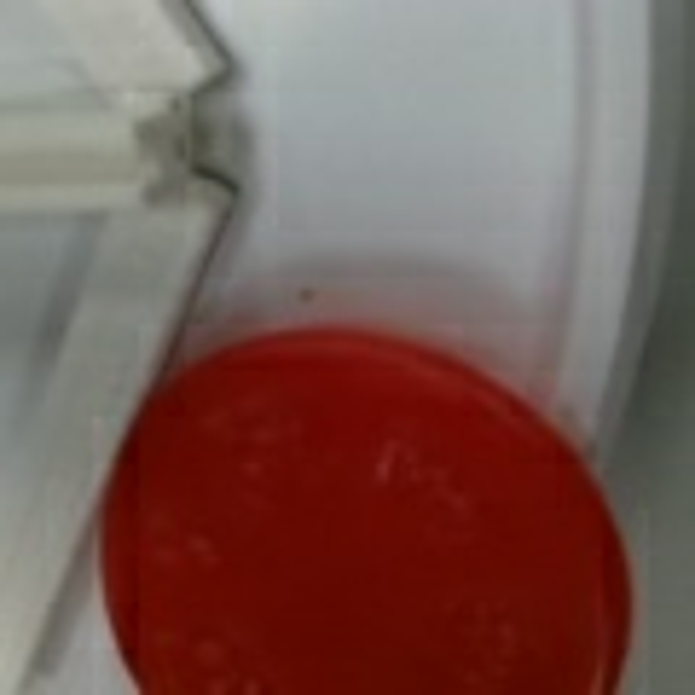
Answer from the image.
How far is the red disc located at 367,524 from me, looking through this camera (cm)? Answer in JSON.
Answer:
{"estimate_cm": 10.1}
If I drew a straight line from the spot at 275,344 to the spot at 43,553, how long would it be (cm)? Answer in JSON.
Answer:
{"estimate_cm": 4.2}
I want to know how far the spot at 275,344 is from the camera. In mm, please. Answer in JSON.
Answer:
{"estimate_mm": 100}
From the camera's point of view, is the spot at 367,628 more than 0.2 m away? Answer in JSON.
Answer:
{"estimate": false}
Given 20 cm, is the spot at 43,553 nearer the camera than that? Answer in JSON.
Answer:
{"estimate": true}
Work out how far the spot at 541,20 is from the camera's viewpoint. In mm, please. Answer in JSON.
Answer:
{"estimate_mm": 86}
